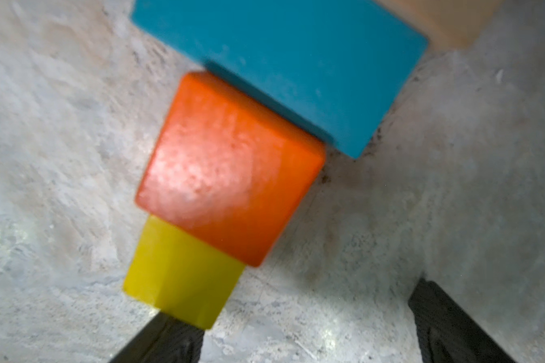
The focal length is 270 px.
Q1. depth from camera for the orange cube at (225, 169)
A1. approximately 5.7 cm

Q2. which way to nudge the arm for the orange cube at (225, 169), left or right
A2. left

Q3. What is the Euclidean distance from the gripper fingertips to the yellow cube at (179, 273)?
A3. approximately 4.7 cm

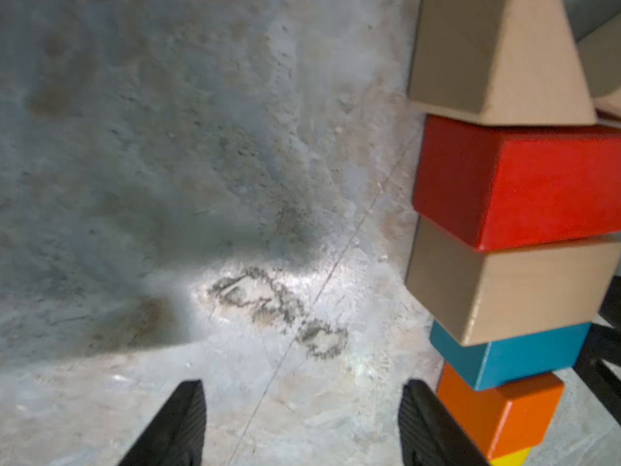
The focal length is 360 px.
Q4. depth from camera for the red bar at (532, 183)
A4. approximately 9.3 cm

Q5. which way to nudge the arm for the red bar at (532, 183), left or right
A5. right

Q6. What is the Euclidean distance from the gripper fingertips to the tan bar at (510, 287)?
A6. approximately 6.6 cm

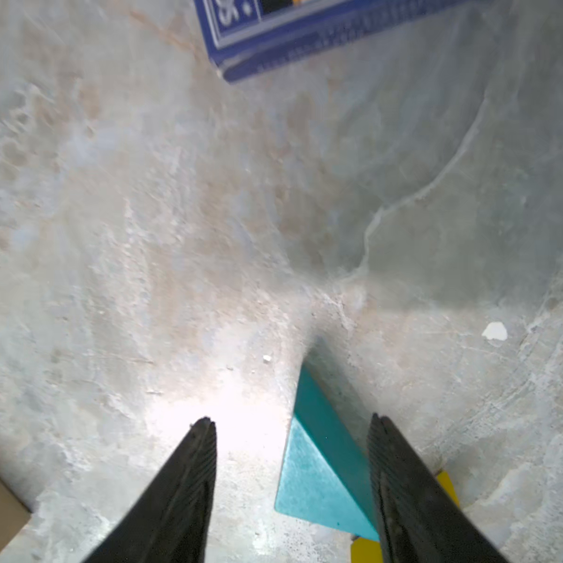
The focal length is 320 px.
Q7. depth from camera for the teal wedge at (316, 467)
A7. approximately 11.9 cm

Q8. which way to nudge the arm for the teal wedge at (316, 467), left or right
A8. right

